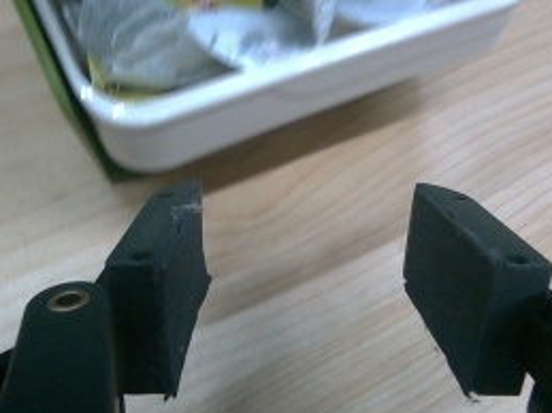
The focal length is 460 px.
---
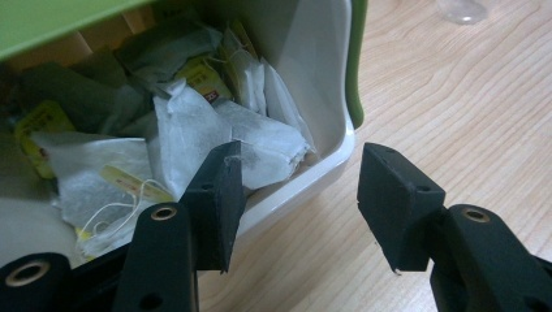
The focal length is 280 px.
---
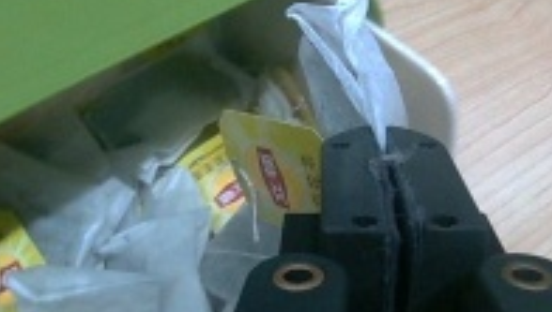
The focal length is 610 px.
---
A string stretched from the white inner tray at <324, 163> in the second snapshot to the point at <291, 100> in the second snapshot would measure 4.4 cm.
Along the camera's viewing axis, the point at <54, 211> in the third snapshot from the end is 16.3 cm out.
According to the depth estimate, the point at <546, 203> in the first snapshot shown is 17.2 cm from the camera.
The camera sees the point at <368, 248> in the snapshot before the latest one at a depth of 16.1 cm.
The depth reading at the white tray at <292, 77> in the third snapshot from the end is 11.7 cm.
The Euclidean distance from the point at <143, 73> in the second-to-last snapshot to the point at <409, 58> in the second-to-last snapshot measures 21.0 cm.
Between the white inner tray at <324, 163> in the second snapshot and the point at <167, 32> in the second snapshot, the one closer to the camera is the white inner tray at <324, 163> in the second snapshot.
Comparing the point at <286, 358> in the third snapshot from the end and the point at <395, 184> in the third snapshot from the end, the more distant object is the point at <395, 184> in the third snapshot from the end.
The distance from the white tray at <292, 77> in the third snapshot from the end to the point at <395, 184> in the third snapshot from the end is 7.5 cm.
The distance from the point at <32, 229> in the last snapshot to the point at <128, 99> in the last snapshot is 5.6 cm.
